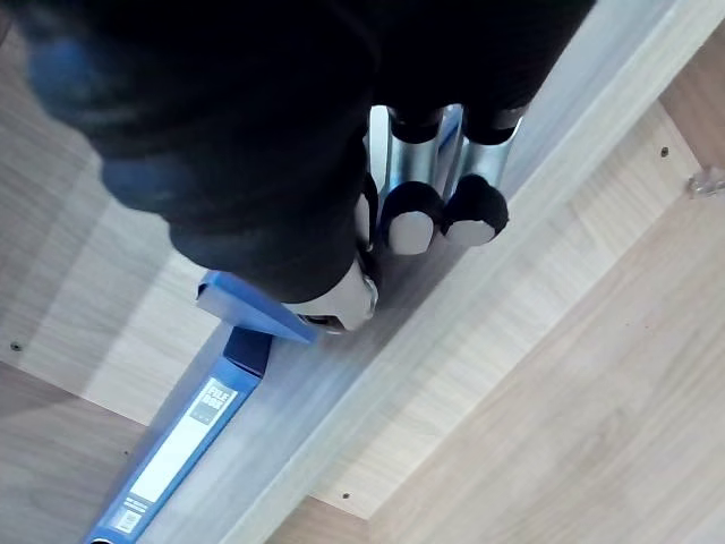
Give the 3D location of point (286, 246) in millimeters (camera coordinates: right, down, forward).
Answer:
(-13, -7, 66)

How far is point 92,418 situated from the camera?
1.448 feet

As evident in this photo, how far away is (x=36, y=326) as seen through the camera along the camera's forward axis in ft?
1.430

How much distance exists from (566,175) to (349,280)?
0.408 ft

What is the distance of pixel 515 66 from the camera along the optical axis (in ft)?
0.236

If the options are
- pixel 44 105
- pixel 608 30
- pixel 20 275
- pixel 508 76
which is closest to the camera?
pixel 44 105

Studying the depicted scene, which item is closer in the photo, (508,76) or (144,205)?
(144,205)

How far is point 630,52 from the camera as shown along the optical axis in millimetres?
138

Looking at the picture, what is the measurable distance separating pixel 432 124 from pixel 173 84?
91 millimetres

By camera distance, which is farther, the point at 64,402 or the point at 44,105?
the point at 64,402

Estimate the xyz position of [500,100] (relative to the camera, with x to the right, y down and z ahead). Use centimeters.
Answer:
(3.7, -4.6, 8.5)

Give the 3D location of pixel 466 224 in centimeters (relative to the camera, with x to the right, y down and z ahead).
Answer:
(3.6, -1.9, 11.0)

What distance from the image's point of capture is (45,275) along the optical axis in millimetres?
421

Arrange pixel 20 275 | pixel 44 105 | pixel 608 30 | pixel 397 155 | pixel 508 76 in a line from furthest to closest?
pixel 20 275 > pixel 608 30 > pixel 397 155 > pixel 508 76 > pixel 44 105

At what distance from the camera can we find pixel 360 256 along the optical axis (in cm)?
10.5

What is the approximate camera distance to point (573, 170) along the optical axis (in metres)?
0.153

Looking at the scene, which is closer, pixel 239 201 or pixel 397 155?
pixel 239 201

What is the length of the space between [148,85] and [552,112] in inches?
7.06

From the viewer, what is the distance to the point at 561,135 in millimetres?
152

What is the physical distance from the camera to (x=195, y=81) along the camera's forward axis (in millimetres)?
40
